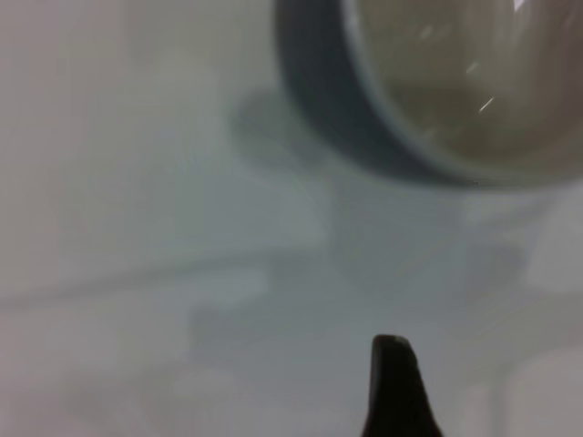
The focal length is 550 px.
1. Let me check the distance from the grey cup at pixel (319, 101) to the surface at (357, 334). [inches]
Around 3.7 in, point to point.
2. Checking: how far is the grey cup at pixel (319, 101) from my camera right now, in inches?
The grey cup at pixel (319, 101) sits about 7.8 in away.
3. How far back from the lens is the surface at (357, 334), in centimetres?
Close to 22.3 cm.
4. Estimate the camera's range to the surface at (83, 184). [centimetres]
Depth: 19.9 cm.
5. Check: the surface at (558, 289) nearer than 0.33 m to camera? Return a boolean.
True
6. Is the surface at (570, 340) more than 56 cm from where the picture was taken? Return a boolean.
False
